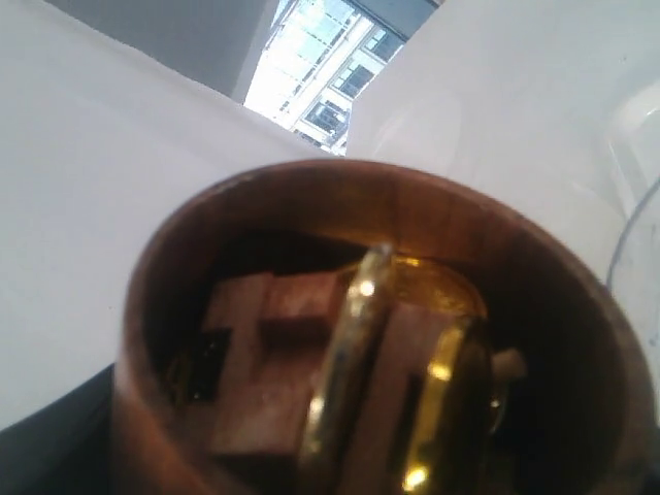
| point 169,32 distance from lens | 104.3 centimeters |
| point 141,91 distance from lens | 65.8 centimeters |
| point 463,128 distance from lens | 48.5 centimeters |
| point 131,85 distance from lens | 65.4 centimeters |
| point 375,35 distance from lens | 247.6 centimeters |
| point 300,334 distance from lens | 8.8 centimeters |
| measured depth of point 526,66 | 43.9 centimeters |
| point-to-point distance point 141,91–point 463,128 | 41.5 centimeters |
